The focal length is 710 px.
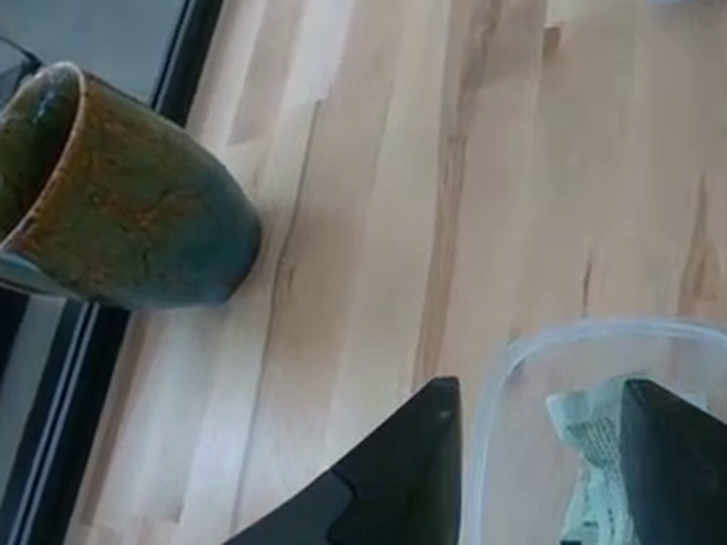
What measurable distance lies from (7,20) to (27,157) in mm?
3828

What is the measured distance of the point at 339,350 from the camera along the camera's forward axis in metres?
0.32

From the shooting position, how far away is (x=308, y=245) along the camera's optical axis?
1.197ft

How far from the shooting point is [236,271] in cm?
37.8

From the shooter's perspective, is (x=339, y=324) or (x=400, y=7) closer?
(x=339, y=324)

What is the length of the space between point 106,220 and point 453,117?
0.513 feet

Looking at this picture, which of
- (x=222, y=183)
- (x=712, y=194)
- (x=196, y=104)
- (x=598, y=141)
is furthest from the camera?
(x=196, y=104)

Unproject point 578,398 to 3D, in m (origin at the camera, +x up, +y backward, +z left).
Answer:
(-0.039, -0.212, -0.067)

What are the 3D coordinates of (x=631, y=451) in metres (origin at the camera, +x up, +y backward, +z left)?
(-0.025, -0.095, -0.038)

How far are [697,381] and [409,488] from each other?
0.17m

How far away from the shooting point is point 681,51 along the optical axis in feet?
0.85

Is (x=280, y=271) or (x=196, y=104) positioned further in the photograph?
(x=196, y=104)

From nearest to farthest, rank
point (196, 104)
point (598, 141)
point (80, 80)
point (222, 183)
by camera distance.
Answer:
point (598, 141), point (80, 80), point (222, 183), point (196, 104)

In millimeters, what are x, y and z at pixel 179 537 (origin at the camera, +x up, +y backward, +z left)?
(-125, -350, 85)

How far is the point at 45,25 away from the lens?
3390mm

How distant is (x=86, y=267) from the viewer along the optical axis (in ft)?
1.08

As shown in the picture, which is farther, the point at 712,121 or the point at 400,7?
the point at 400,7

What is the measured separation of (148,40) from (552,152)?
2603 mm

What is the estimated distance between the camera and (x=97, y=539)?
1.285 feet

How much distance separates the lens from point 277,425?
1.089ft

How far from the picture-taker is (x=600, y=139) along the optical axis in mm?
269

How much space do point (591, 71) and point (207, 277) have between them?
206 millimetres

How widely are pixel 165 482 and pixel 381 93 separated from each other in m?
0.22
